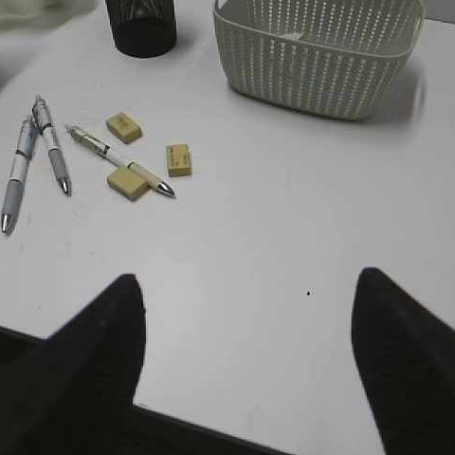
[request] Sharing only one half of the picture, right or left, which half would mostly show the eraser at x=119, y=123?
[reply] left
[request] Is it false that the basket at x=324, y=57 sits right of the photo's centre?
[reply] no
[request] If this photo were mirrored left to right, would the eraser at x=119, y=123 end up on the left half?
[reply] no
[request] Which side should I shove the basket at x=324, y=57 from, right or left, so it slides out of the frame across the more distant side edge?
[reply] right
